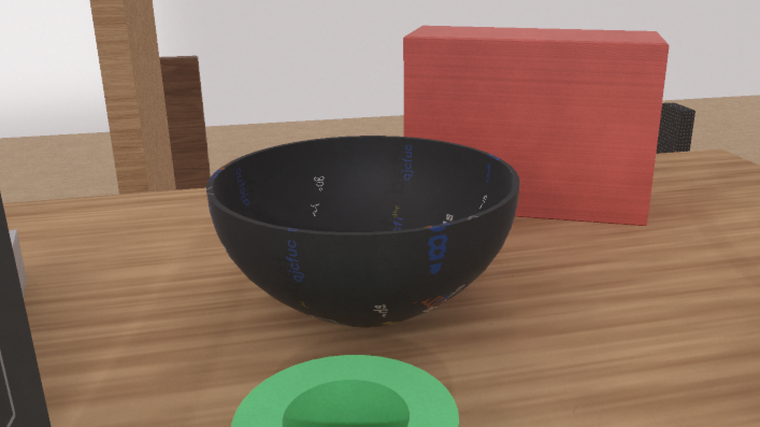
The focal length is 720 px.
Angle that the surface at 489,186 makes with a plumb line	11°
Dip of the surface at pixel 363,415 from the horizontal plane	90°
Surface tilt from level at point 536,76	90°
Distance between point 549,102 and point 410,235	0.152 m
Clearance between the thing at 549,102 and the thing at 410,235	0.041 m
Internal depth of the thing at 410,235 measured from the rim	0.046 m
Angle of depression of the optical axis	21°
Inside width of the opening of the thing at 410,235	0.108 m
